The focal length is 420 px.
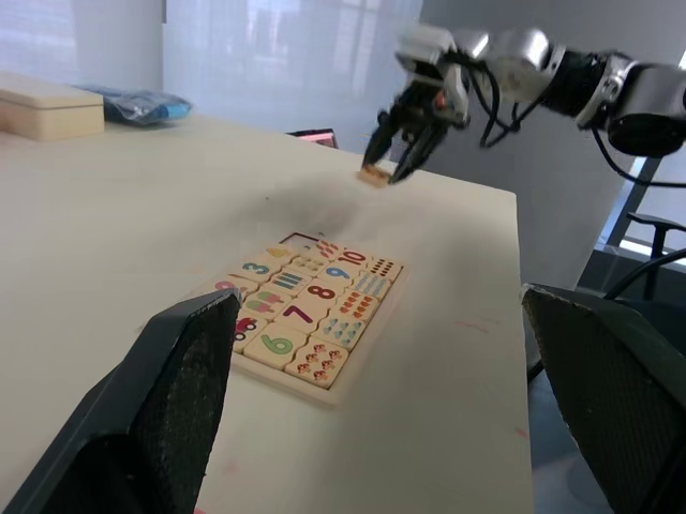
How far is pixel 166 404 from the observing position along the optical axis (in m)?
0.061

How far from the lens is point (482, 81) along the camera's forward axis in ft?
1.407

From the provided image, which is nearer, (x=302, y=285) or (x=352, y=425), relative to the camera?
(x=352, y=425)

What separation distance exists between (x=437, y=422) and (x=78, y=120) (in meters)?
0.633

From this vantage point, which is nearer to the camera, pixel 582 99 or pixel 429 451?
pixel 429 451

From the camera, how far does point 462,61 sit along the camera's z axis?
379mm

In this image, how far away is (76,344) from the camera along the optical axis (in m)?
0.230

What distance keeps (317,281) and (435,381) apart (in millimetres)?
123

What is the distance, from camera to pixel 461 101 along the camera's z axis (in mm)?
395

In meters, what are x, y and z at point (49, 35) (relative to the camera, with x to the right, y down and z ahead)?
(-0.552, -0.417, 0.799)

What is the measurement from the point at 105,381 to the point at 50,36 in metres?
1.001

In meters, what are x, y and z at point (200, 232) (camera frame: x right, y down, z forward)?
(-0.126, -0.020, 0.382)

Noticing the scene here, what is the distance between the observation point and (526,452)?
219 millimetres

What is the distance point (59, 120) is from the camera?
571 mm

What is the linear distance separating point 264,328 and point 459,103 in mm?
279

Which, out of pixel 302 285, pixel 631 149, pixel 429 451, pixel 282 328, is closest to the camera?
pixel 429 451

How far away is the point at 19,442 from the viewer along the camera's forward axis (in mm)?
174

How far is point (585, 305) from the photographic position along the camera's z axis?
8.1cm

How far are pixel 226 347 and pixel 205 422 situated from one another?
1.7 cm

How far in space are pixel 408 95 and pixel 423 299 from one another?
0.662ft

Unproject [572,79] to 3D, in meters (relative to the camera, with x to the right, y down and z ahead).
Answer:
(0.229, -0.172, 0.408)

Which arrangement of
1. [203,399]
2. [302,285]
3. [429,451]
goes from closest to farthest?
[203,399] < [429,451] < [302,285]

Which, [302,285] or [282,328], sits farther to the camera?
[302,285]
